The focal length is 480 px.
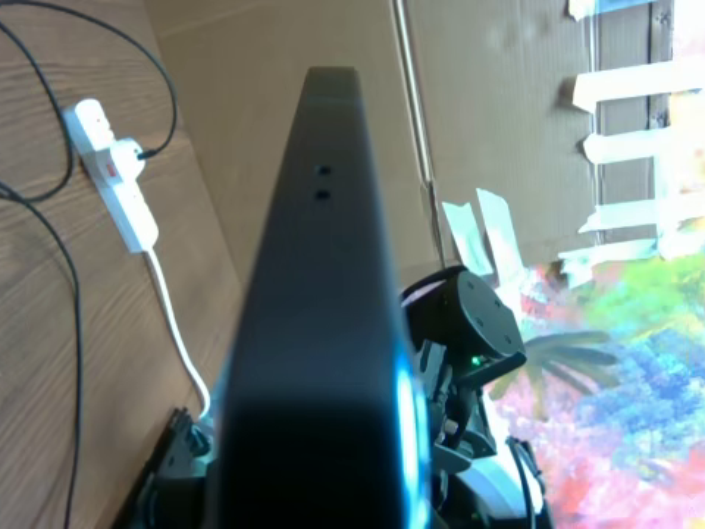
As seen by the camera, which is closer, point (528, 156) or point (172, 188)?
point (172, 188)

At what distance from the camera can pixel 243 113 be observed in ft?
2.98

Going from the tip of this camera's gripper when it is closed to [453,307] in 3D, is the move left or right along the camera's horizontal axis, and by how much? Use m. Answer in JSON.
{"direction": "right", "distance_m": 0.067}

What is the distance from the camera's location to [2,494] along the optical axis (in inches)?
15.02

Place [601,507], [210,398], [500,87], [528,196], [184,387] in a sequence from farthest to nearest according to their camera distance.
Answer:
[601,507] > [528,196] > [500,87] > [210,398] > [184,387]

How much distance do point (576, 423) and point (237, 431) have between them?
4.338 feet

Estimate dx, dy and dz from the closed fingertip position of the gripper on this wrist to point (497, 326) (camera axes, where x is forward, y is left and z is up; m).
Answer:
(0.204, -0.097, -0.004)

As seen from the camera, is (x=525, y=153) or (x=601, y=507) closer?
(x=525, y=153)

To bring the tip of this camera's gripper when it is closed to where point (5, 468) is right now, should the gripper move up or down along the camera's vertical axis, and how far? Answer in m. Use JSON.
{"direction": "down", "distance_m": 0.145}

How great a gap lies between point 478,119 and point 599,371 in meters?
0.64

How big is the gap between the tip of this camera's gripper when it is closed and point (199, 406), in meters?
0.73

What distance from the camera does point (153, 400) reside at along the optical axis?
24.76 inches

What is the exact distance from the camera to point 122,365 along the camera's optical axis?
57.8 cm

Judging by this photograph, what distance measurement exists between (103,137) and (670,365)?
3.978 feet

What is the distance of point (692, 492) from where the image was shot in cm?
127.2

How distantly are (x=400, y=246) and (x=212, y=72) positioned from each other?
50.2cm

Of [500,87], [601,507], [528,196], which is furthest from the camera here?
[601,507]

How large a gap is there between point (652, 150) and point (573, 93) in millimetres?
187

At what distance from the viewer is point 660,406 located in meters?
1.16

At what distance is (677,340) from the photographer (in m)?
1.09

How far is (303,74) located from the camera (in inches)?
34.44

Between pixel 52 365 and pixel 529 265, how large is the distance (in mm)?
876

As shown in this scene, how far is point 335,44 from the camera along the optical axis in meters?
0.85

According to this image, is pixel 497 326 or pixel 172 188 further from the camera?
pixel 172 188

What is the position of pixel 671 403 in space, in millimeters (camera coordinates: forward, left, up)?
(1158, -729, -319)

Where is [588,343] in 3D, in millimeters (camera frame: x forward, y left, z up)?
(1095, -514, -173)

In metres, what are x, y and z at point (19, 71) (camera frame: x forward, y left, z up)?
(0.492, 0.368, 0.214)
